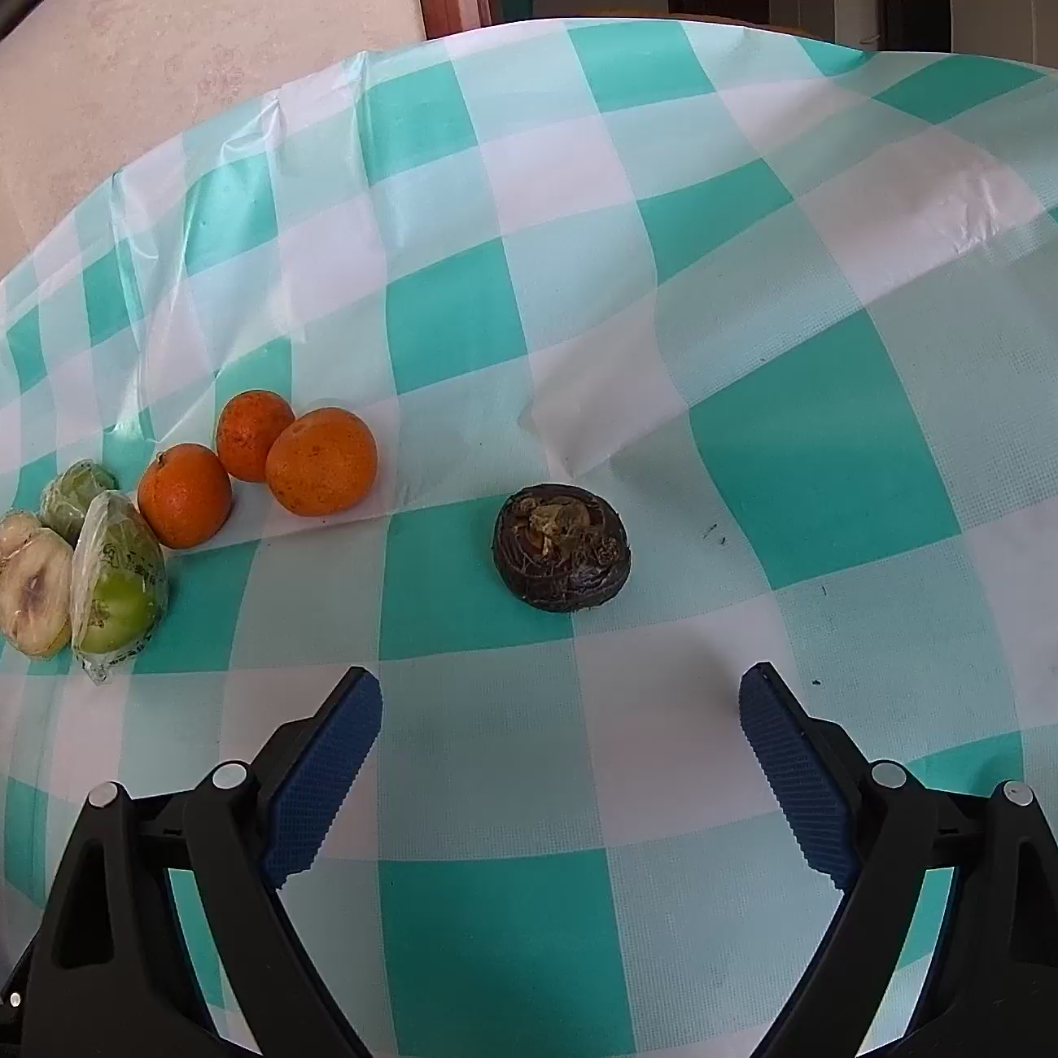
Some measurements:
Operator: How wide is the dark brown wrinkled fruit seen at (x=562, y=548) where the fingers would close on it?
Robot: About 3.8 centimeters across.
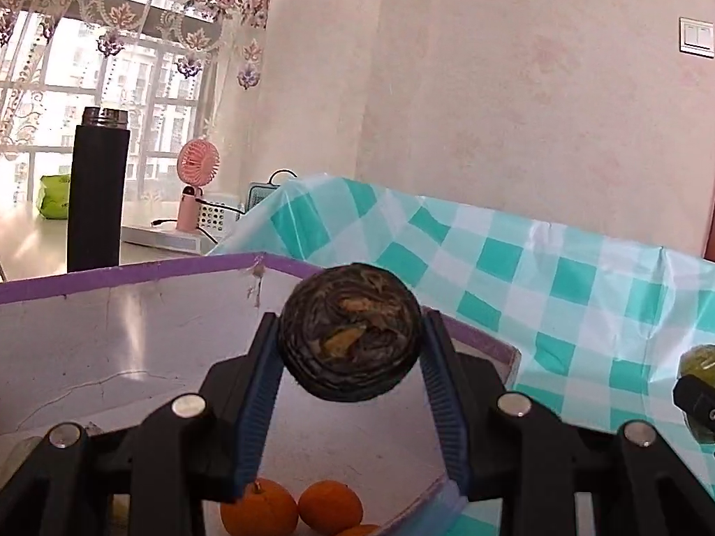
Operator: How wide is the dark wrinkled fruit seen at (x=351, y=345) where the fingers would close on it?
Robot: About 3.8 centimeters across.
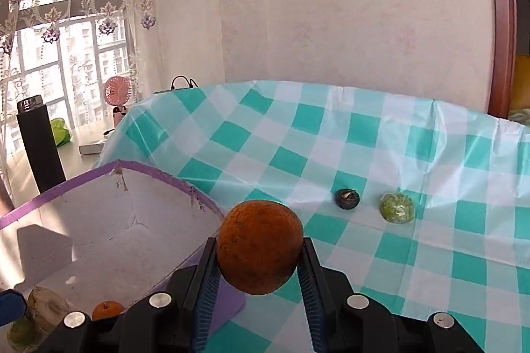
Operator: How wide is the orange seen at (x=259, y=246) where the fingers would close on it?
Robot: About 3.3 centimeters across.
